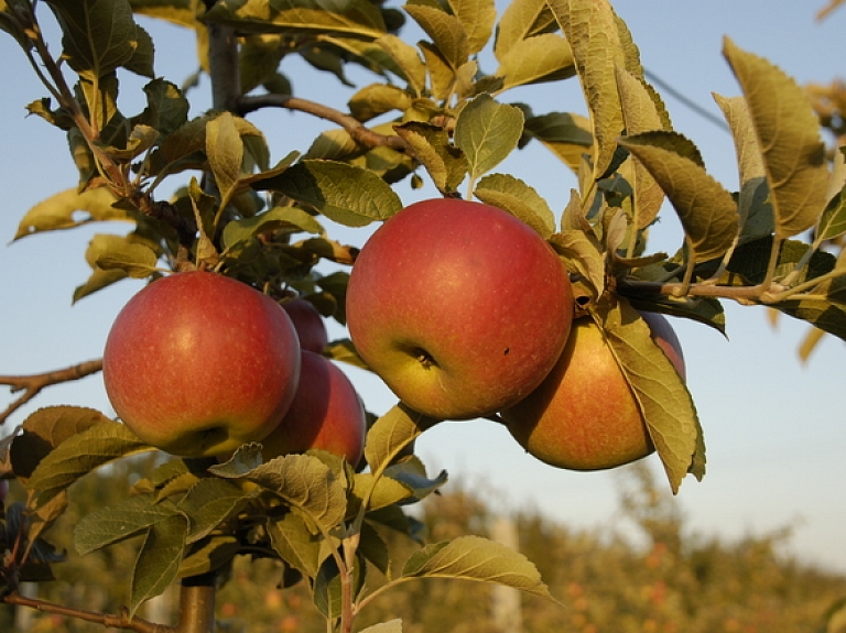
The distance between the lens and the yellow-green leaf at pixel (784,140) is 16.7 inches.
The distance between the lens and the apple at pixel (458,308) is 18.5 inches.
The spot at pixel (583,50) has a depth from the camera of 19.1 inches.
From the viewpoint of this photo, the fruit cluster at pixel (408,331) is 18.8 inches away.
